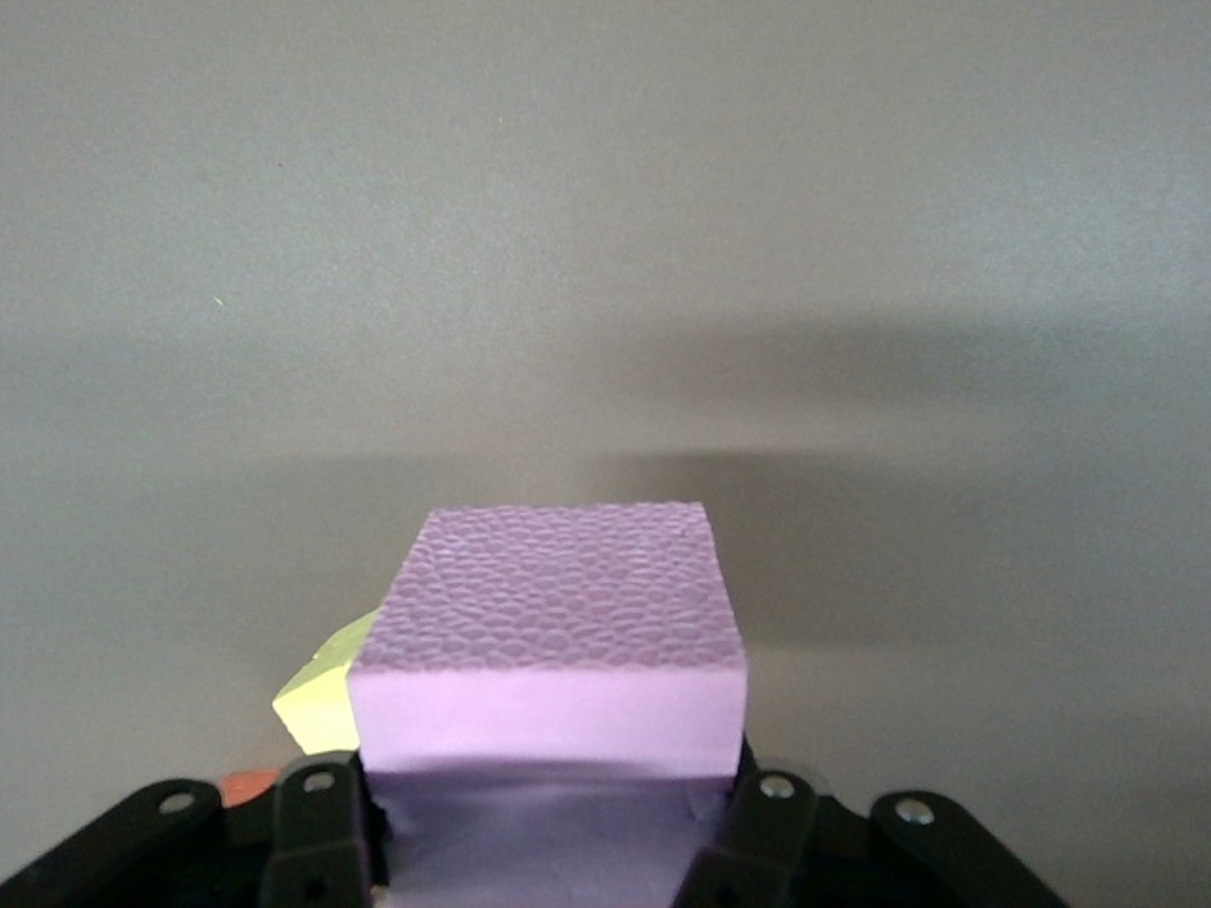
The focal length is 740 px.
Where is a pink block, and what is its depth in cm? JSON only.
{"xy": [549, 642], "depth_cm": 11.2}
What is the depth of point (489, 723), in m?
0.11
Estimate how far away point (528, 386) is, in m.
0.28
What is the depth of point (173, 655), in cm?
30.9
